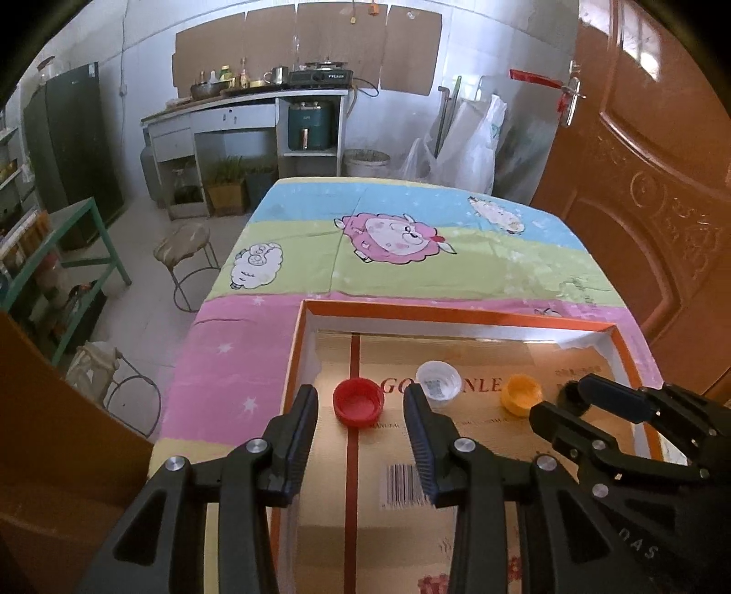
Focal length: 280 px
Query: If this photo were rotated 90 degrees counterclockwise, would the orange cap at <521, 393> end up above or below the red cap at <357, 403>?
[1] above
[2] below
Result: [1] above
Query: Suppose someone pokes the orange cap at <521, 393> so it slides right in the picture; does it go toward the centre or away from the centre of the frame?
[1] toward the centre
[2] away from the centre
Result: [2] away from the centre
